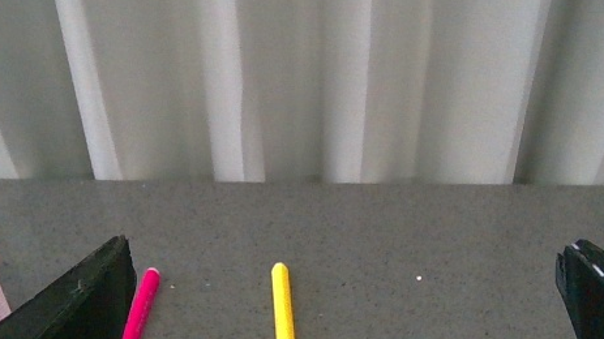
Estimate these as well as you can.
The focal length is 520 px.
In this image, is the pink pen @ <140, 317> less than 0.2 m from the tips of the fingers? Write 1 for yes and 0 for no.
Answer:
0
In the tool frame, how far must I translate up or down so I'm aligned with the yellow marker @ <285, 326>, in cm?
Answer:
Down by 29 cm.
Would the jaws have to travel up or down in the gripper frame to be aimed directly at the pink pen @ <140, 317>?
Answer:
Down.
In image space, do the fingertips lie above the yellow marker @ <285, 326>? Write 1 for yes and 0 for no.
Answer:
1.
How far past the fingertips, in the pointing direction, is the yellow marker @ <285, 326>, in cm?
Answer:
22 cm.
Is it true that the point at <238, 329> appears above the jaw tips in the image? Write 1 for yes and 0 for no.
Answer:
0.
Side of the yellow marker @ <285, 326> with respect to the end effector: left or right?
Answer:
Left.
